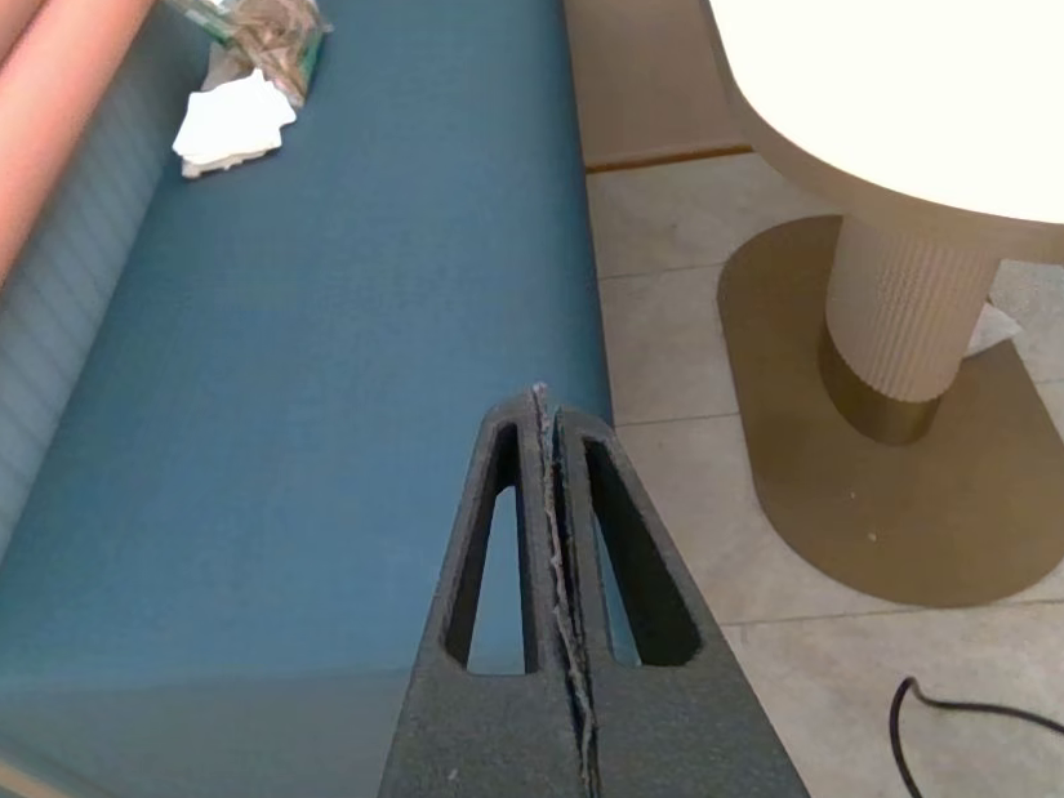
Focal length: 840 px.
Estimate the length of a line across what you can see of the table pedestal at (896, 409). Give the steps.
True size ≈ 40.1 cm
Opposite edges: (751, 458), (1022, 368)
Size in the image = sqrt((1022 - 751)^2 + (458 - 368)^2) = 286 px
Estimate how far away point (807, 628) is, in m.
0.999
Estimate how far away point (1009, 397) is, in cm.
112.7
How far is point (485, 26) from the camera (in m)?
1.134
